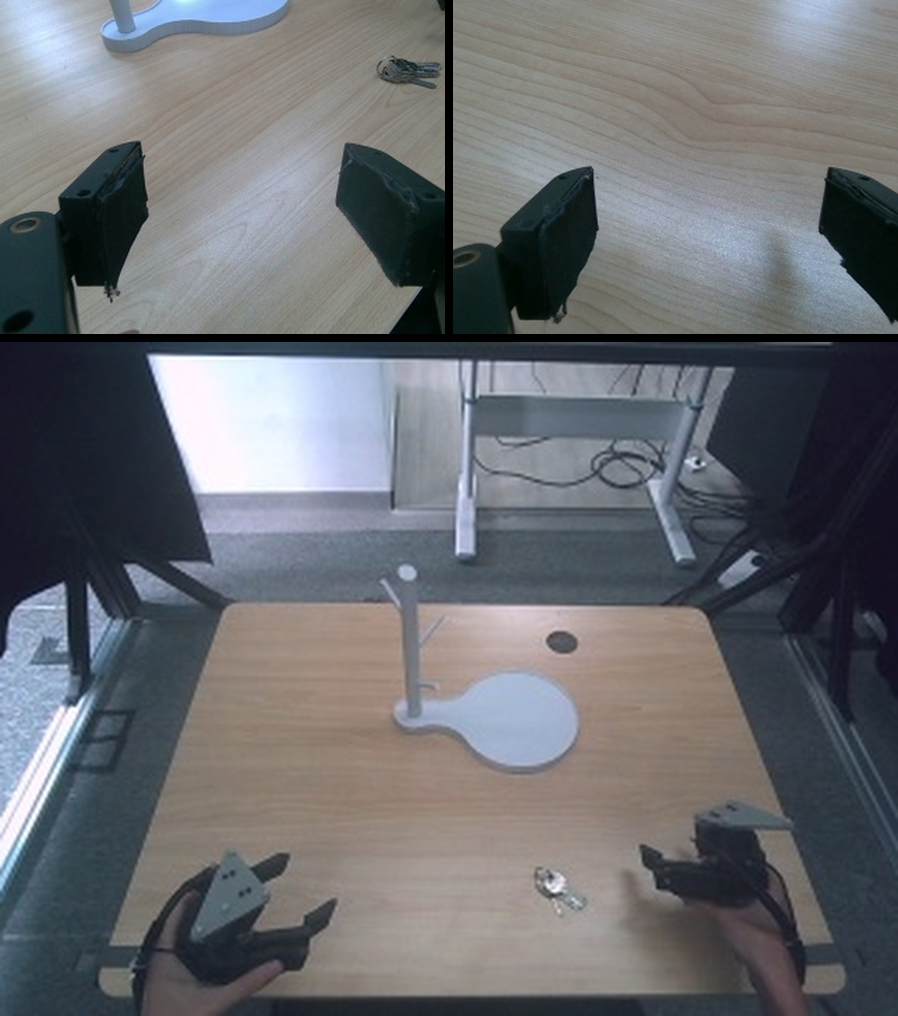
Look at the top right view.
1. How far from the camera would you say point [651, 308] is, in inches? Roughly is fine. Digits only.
4
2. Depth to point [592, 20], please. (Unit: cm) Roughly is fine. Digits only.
19
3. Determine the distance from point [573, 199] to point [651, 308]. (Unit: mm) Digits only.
60
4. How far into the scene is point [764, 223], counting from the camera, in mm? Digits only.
127
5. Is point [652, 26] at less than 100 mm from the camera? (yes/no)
no
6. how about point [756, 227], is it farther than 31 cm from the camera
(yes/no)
no
